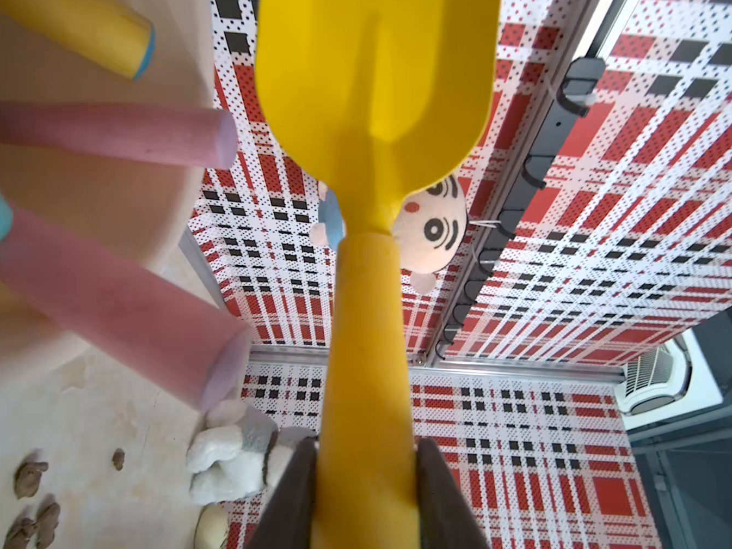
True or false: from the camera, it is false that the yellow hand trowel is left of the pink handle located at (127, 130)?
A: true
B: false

A: true

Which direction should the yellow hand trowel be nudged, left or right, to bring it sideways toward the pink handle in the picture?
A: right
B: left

B: left

